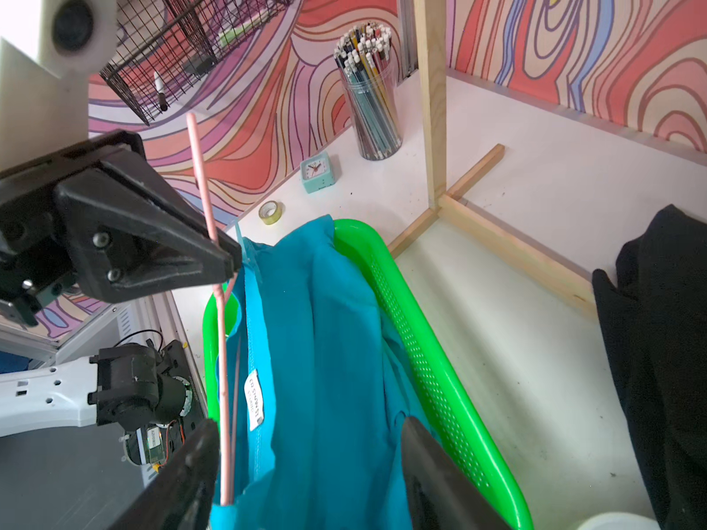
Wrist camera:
<question>What's the distance from my viewpoint to the spot at pixel (x=43, y=71) in inches? Roughly is fine. Return JSON.</question>
<answer>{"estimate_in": 4}</answer>
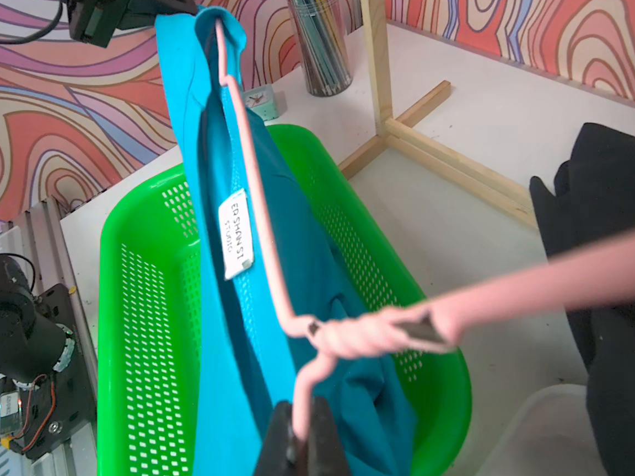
<question>What's the distance from my viewpoint to the spot at pixel (x=162, y=293) in inches? Roughly is fine. Return JSON.</question>
<answer>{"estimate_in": 17}</answer>
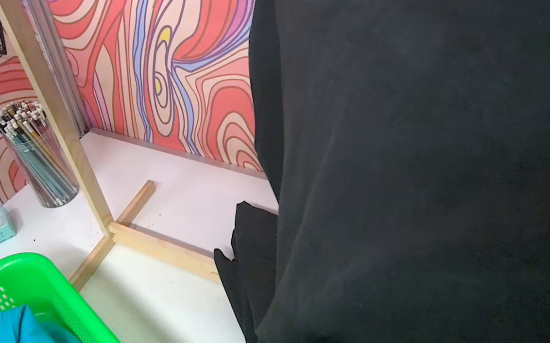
<question>What's the distance from my viewpoint to the spot at pixel (x=17, y=135) in inches? Roughly is fine. Return JSON.</question>
<answer>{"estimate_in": 19}</answer>
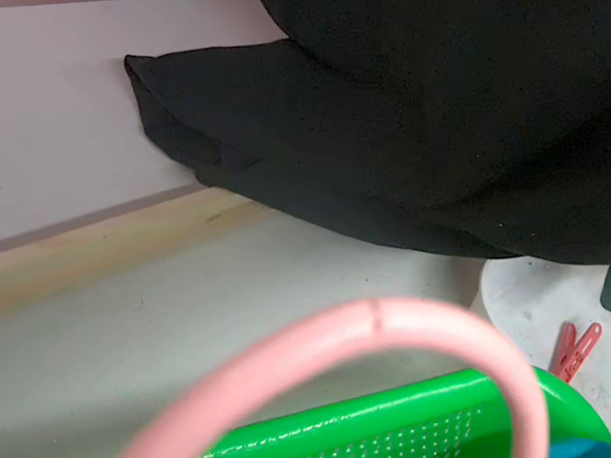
<question>What's the distance from my viewpoint to the spot at pixel (x=43, y=92) in inches? Roughly is fine. Return JSON.</question>
<answer>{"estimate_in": 21}</answer>
